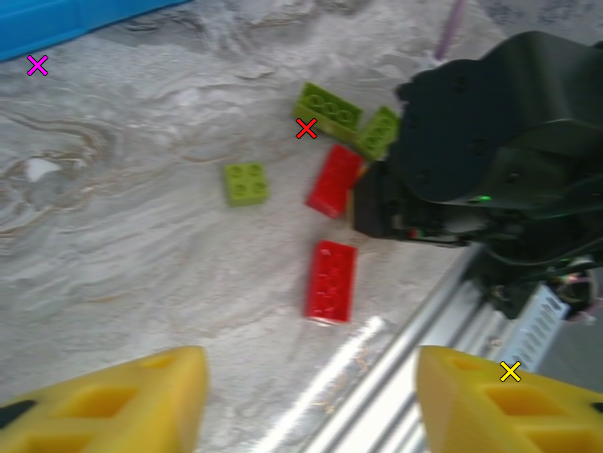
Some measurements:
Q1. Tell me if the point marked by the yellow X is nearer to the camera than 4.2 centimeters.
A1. no

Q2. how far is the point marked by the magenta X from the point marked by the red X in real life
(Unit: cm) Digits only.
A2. 23.3

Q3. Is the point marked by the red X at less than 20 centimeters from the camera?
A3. no

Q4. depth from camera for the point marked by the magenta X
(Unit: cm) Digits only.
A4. 30.1

